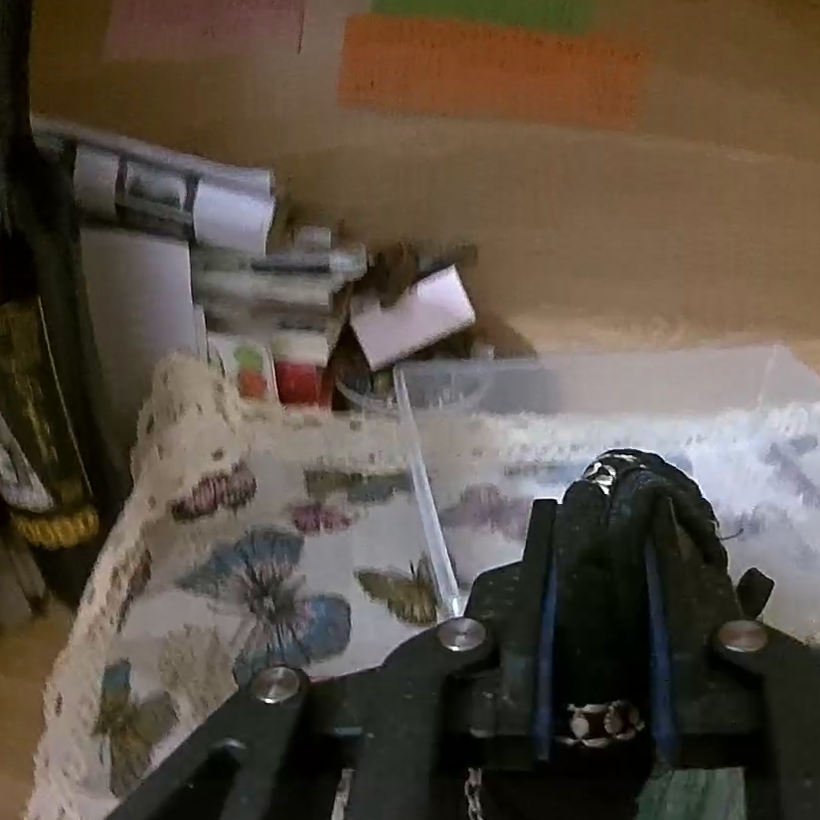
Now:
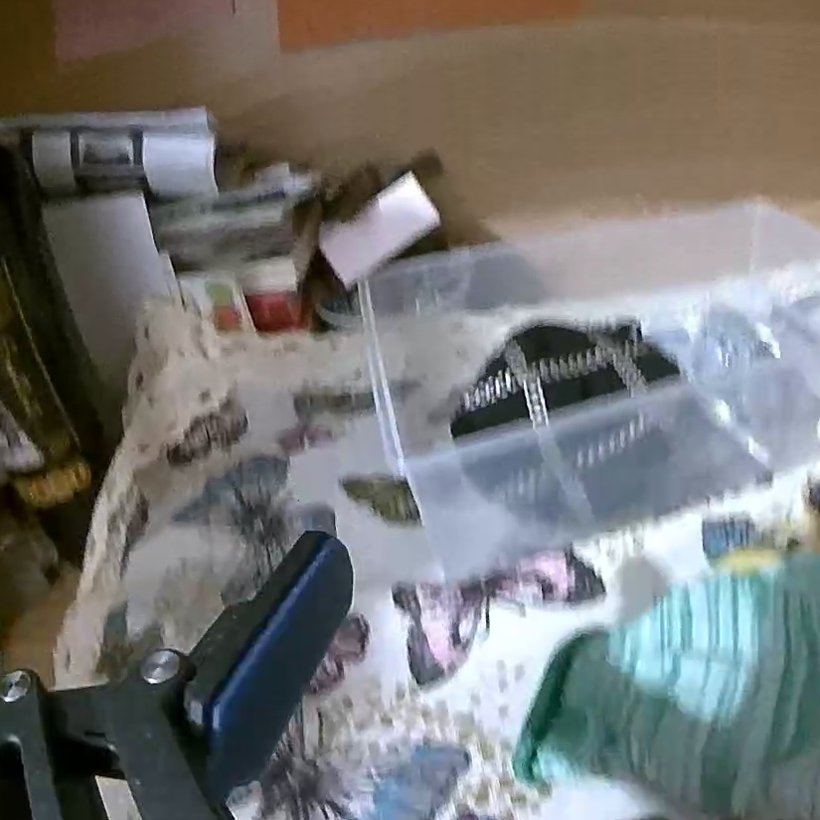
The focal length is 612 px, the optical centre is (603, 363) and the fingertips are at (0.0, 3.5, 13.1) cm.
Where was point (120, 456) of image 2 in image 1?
[129, 509]
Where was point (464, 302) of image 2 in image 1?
[484, 404]
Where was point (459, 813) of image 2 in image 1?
out of view
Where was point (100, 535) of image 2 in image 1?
[101, 585]
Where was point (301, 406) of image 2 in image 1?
[312, 481]
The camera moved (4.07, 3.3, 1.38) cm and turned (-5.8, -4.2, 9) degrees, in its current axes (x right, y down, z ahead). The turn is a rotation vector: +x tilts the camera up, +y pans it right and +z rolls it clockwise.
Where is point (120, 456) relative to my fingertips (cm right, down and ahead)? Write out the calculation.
Match in image 1: (129, 509)
Lens distortion: too large to triangulate
Depth ≈ 22.7 cm
Right of the camera ≈ -23.6 cm
Down from the camera ≈ 4.6 cm
From the fingertips = (right, down, depth) - fingertips = (-23.6, 4.6, 22.7) - (0.0, 3.5, 13.1) = (-23.6, 1.1, 9.6) cm
Would closing now pinch that exact spot? no
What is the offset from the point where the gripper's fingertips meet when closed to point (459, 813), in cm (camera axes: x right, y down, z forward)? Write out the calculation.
Match in image 1: out of view, so can't triangulate
Depth ≈ 14.1 cm
Right of the camera ≈ -4.3 cm
Down from the camera ≈ 13.3 cm
From the fingertips = (right, down, depth) - fingertips = (-4.3, 13.3, 14.1) - (0.0, 3.5, 13.1) = (-4.3, 9.8, 1.0) cm
Would closing now pinch that exact spot? no
